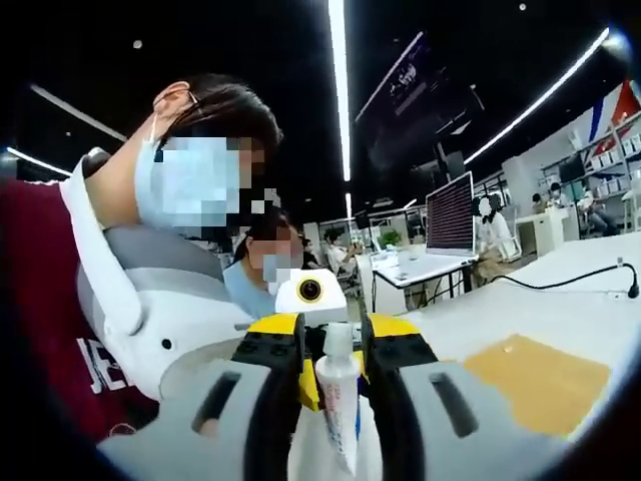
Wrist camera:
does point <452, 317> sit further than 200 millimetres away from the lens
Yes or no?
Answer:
yes
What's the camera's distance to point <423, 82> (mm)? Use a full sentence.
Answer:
From the viewpoint of this photo, point <423, 82> is 547 millimetres away.
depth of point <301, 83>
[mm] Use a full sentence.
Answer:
In this image, the depth of point <301, 83> is roughly 2157 millimetres.
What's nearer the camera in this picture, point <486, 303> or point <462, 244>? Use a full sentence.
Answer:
Measured from the camera, the closer of point <486, 303> and point <462, 244> is point <486, 303>.
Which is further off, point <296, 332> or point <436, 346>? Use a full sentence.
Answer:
In this photo, of point <296, 332> and point <436, 346>, the more distant one is point <436, 346>.
